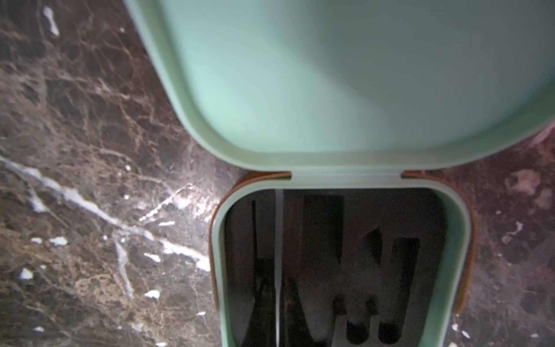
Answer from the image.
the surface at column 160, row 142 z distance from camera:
8.7 cm
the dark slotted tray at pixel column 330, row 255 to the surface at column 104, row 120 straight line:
11.8 cm
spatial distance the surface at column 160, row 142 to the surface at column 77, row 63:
4.2 cm
